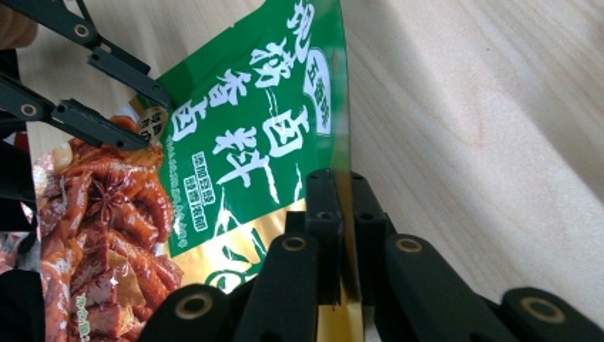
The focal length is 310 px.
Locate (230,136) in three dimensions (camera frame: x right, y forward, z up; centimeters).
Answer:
(-3.3, 14.4, 1.6)

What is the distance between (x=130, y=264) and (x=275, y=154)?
89mm

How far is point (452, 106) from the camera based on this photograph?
0.12 metres

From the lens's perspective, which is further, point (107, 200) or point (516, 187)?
point (107, 200)

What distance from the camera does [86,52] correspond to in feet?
0.75

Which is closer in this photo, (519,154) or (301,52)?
(519,154)

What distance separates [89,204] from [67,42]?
15.2 cm

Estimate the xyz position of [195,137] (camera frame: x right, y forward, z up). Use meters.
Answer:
(-0.051, 0.151, 0.016)

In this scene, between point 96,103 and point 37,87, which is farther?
point 37,87

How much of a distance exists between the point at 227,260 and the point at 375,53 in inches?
4.38

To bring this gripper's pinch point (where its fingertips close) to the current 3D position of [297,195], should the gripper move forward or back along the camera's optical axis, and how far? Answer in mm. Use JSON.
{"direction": "forward", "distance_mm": 18}

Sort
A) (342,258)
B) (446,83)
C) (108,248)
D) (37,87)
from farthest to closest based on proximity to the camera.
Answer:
(37,87), (108,248), (446,83), (342,258)

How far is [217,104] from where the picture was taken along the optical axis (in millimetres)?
152

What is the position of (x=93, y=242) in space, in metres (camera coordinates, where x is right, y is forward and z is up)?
(-0.110, 0.163, -0.038)

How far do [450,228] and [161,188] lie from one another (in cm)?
13.0

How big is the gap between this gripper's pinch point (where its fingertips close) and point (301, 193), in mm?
19

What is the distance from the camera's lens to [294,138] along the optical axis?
13.5 cm

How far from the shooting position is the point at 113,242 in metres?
0.16

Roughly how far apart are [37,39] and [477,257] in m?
0.35

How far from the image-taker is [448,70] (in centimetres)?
12.3

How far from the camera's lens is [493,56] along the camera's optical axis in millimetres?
117

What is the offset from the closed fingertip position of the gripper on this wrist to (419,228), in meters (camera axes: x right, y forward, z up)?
(0.035, 0.003, -0.015)

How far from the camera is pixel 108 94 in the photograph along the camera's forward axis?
0.20m

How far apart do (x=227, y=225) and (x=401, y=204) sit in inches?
2.93

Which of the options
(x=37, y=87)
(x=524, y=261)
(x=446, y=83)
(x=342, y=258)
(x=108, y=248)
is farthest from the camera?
(x=37, y=87)

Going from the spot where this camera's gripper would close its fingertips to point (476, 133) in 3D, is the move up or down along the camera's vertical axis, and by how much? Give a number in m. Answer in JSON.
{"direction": "up", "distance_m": 0.020}

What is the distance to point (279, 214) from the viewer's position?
0.13 m
